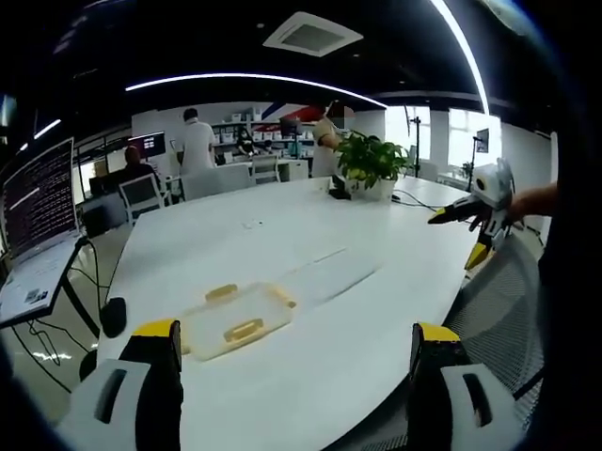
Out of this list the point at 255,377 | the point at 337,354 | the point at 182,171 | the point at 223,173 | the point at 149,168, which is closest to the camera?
the point at 255,377

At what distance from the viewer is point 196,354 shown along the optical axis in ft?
0.715

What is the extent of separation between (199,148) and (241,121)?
3.894 meters

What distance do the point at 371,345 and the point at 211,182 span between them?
1.178 m

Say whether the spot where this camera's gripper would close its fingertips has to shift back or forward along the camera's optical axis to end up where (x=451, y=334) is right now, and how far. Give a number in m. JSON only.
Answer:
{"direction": "back", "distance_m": 0.058}

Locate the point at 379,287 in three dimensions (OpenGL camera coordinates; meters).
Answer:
(0.157, -0.106, -0.353)

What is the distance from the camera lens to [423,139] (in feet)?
13.893

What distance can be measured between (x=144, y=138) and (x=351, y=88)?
540.0 centimetres

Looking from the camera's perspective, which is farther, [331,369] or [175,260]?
[175,260]

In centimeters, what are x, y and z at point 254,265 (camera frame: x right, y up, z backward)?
(-9.7, -7.4, -43.2)

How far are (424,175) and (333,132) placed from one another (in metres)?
2.092

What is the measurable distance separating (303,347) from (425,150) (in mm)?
5843

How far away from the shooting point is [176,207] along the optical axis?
92.2cm

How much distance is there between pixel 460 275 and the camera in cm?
34.9

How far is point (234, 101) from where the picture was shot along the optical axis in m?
4.886

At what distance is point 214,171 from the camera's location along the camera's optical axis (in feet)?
3.691

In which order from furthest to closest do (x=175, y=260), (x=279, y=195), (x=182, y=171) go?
(x=182, y=171) > (x=279, y=195) > (x=175, y=260)

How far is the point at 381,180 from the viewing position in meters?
0.835

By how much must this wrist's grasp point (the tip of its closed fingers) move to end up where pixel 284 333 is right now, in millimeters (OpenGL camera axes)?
(-18, -99, -144)

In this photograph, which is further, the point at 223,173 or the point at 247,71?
the point at 247,71

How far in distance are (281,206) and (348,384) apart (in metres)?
0.720

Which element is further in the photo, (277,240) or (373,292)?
(277,240)

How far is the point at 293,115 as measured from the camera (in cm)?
573.3

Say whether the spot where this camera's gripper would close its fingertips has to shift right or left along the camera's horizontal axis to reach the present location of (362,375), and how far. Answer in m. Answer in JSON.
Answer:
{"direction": "right", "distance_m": 0.084}

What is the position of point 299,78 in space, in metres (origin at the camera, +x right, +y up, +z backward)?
(0.036, 3.897, -3.943)

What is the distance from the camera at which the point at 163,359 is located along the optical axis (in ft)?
0.198

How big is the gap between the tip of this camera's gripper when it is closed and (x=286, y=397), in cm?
15.1
